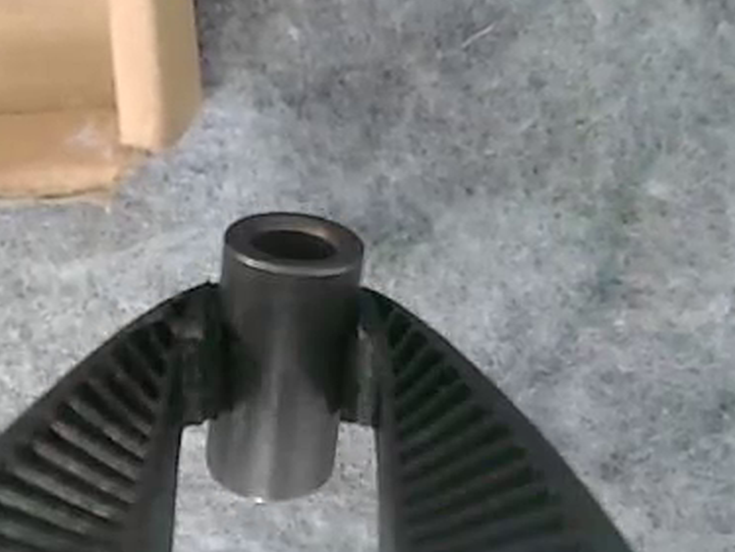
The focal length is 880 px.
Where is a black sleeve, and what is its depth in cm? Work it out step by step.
Position in the image: (285, 338)
Opposite edges: (276, 500), (297, 214)
Size in pixels = √((297 − 276)² + (500 − 214)²) = 287 px
Actual size ≈ 4.0 cm
Distance from the camera = focal length × actual size ÷ size in pixels = 880 × 4.0 ÷ 287 = 12.3 cm
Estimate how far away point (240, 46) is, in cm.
14.7
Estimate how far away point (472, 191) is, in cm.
14.9
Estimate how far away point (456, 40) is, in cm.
14.5
